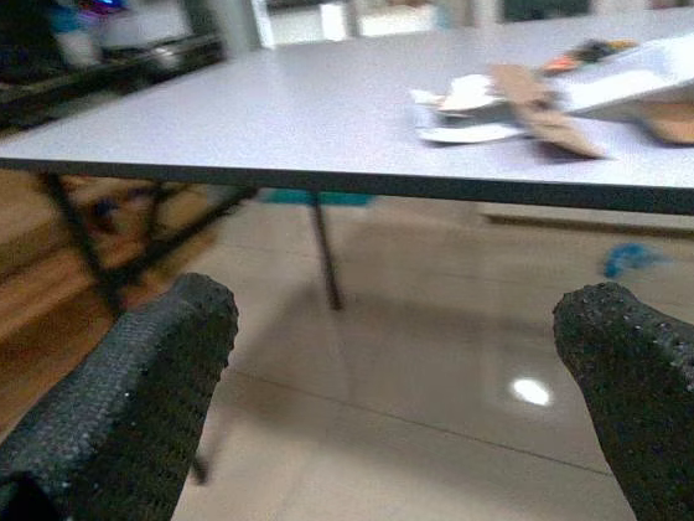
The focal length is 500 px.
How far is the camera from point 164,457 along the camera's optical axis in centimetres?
7.2

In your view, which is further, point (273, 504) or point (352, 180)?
point (273, 504)

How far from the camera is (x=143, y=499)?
6.7 cm

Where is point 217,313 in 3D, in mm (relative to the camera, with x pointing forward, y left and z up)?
(94, 24, -10)

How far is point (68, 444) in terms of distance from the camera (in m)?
0.057

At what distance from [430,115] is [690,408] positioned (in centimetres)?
42.3

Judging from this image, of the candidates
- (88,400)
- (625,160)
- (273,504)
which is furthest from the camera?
(273,504)

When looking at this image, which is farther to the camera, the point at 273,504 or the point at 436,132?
the point at 273,504

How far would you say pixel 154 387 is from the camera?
0.226ft

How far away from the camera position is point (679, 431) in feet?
0.214

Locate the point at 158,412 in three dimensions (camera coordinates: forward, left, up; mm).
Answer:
(70, 26, -21)

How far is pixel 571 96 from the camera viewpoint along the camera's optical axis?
41.6 cm

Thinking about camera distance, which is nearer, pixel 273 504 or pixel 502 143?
pixel 502 143

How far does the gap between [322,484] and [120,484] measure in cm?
93.1

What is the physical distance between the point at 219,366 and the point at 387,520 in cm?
85.4

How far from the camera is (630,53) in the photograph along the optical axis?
1.311 ft

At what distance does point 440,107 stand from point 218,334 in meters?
0.396

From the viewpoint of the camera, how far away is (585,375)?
0.299ft

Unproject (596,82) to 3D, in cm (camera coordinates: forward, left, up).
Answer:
(41.4, -21.0, 15.0)

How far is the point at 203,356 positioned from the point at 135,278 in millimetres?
770

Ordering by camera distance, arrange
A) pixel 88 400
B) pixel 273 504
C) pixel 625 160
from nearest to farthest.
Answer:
pixel 88 400, pixel 625 160, pixel 273 504

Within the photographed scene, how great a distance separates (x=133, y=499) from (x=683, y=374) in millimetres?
73

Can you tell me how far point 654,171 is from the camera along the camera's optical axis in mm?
306
